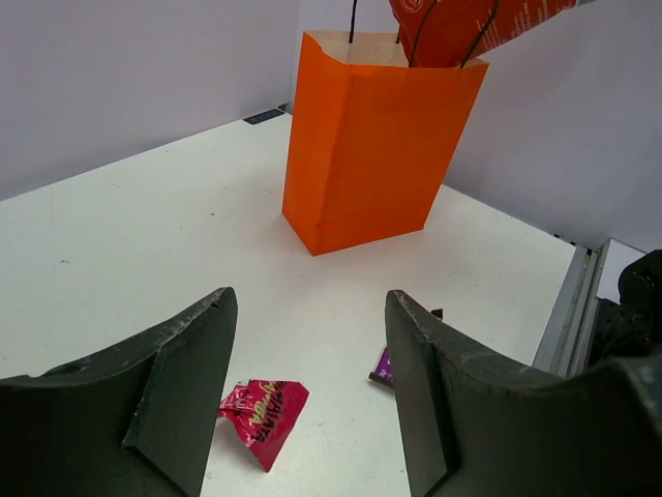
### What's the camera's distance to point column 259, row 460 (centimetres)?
35.3 centimetres.

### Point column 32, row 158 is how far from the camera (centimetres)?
59.2 centimetres.

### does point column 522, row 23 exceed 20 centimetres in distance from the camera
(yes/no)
Yes.

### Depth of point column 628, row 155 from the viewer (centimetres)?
65.0 centimetres.

